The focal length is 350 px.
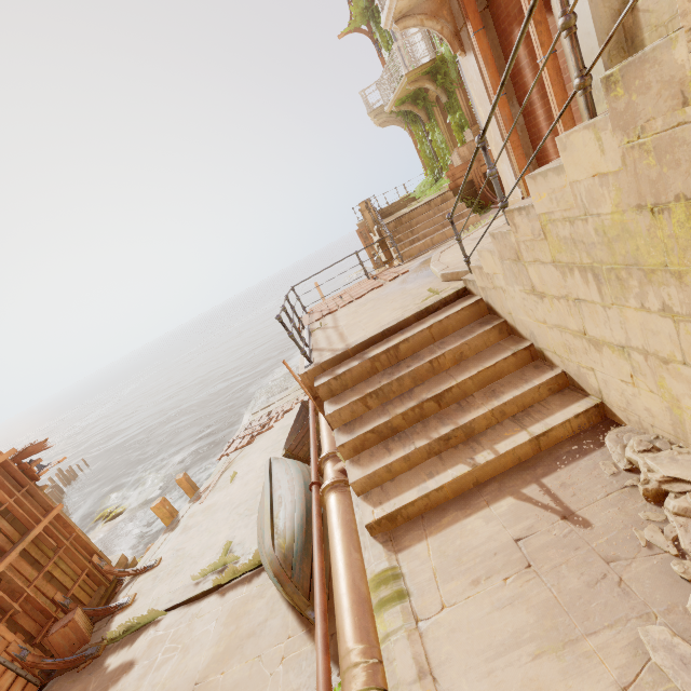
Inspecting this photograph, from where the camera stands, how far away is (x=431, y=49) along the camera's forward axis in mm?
14398

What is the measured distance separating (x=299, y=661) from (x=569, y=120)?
28.6ft

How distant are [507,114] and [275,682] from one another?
32.3ft

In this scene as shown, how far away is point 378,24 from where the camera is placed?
1694cm

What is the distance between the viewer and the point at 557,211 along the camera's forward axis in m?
2.93

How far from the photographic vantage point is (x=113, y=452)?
38.2 m

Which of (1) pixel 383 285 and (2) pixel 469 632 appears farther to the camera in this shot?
(1) pixel 383 285

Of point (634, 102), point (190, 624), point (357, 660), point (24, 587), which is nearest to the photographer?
point (634, 102)

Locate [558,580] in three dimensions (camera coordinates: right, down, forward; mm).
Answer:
(1641, 1807, 2658)

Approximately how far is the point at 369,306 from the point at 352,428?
140 inches

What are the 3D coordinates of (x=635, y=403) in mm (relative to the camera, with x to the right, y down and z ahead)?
(2712, 540, 3232)

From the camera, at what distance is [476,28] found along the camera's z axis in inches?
232

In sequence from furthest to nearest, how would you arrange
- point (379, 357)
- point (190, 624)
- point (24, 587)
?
point (24, 587) > point (190, 624) > point (379, 357)

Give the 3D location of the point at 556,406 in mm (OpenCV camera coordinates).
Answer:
(2415, 698, 3953)

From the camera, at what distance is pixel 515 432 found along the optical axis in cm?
391

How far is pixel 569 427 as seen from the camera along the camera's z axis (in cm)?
374

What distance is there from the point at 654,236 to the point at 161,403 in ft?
189

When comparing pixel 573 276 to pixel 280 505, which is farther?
pixel 280 505

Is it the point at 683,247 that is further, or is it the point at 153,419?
the point at 153,419

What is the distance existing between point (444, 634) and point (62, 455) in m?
68.5

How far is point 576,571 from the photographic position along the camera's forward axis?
265 cm

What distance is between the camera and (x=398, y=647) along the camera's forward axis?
2744 millimetres

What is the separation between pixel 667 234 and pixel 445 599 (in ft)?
10.4
